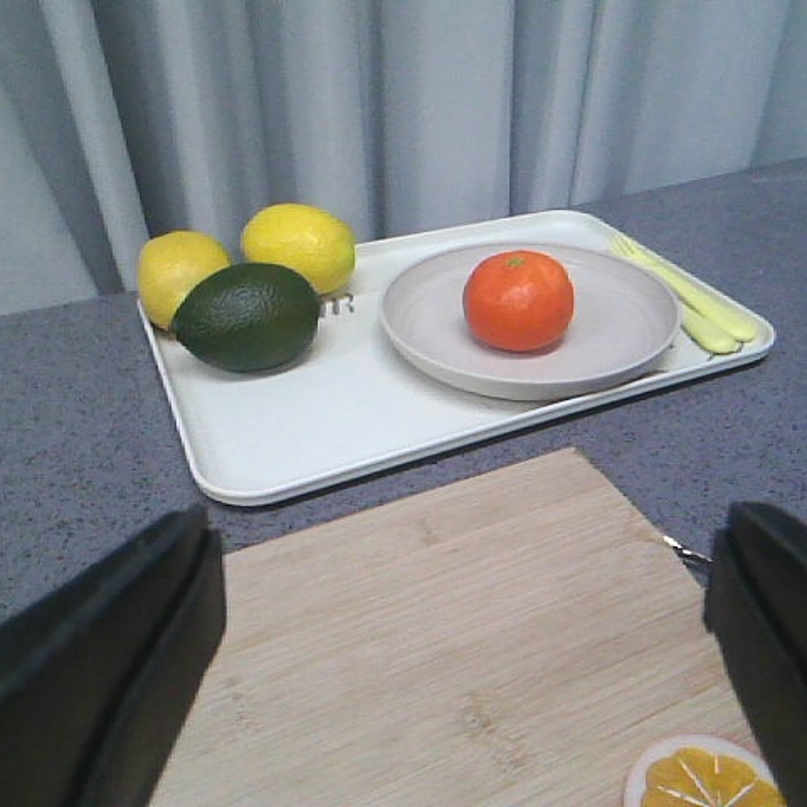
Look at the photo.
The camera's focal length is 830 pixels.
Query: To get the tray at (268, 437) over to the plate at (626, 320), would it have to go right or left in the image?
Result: Right.
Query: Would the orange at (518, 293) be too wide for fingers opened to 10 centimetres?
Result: No.
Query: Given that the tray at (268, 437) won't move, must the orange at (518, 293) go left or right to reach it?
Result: Left.
